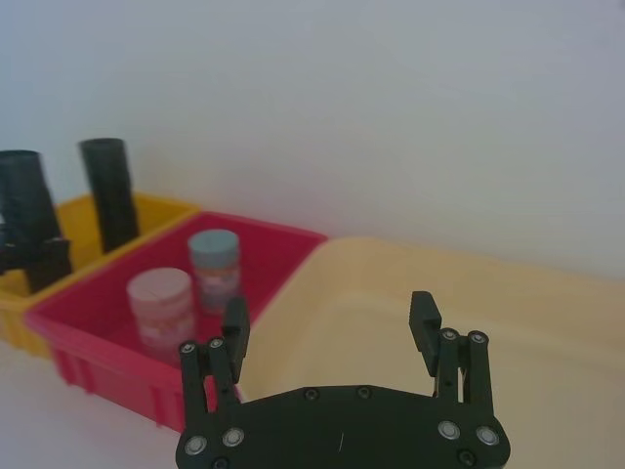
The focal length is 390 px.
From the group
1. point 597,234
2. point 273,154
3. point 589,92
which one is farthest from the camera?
point 273,154

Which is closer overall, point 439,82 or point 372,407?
point 372,407

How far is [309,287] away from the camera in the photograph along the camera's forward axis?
37.7 cm

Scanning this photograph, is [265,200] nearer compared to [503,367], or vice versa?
[503,367]

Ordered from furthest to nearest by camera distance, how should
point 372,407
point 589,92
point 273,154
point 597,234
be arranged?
point 273,154 > point 597,234 > point 589,92 > point 372,407

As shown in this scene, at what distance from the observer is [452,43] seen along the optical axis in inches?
13.39

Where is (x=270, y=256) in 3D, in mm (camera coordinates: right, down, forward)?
(-53, 26, 462)

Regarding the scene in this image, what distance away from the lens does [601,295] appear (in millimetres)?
334

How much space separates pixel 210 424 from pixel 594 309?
365 millimetres

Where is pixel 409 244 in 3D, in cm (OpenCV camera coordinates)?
(9.8, 1.0, 39.3)

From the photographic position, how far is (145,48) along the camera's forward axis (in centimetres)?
47.8

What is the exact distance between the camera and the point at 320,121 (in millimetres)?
419

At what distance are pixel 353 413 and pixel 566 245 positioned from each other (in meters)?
0.346

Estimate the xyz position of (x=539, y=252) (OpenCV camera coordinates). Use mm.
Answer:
(222, 18, 376)

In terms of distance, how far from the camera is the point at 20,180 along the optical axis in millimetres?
345

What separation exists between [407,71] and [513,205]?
16.4 centimetres

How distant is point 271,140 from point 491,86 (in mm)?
238

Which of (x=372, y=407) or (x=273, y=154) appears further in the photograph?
(x=273, y=154)

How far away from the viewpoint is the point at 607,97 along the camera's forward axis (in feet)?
1.023

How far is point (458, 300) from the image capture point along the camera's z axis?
15.39 inches

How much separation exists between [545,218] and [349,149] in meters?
0.205

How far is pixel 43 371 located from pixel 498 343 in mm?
415

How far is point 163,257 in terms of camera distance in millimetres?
424
